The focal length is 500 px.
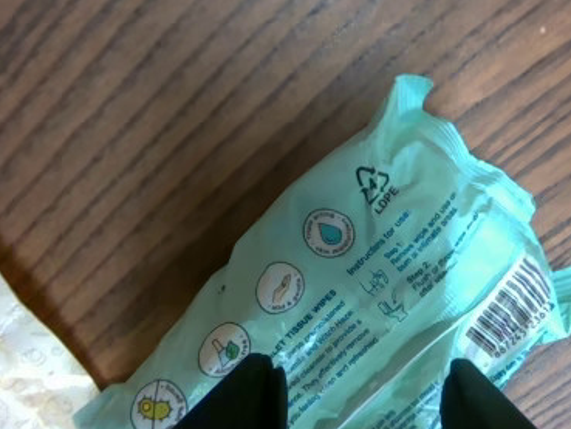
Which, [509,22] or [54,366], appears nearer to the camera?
[509,22]

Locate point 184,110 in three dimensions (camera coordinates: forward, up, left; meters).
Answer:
(0.135, 0.027, 0.026)

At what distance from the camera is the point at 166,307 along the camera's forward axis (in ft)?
0.48

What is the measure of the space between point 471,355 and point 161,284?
85mm

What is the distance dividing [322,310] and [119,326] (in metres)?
0.07

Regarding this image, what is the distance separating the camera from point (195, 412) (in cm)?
7.3

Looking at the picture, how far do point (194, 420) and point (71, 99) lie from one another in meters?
0.10

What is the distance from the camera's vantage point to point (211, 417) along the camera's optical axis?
7.1cm

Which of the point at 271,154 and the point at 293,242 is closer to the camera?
the point at 293,242

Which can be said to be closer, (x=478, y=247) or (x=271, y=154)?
(x=478, y=247)

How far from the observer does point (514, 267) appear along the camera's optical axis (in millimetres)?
108

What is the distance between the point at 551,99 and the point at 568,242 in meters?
0.04

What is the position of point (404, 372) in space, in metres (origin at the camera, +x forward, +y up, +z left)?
(0.113, -0.036, -0.027)

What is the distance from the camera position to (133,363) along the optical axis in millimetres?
152

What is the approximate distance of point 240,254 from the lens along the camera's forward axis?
122 mm

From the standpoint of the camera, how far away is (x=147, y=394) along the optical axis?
0.412ft

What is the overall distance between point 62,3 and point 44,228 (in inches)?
2.31

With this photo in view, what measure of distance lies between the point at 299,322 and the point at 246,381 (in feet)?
0.11

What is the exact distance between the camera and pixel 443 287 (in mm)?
109

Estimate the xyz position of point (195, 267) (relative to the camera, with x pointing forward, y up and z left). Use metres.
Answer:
(0.144, -0.014, 0.024)

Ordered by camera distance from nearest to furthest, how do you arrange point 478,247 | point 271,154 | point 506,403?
point 506,403, point 478,247, point 271,154

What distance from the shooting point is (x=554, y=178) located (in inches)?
5.04

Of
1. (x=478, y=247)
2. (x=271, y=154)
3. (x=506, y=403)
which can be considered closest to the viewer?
(x=506, y=403)
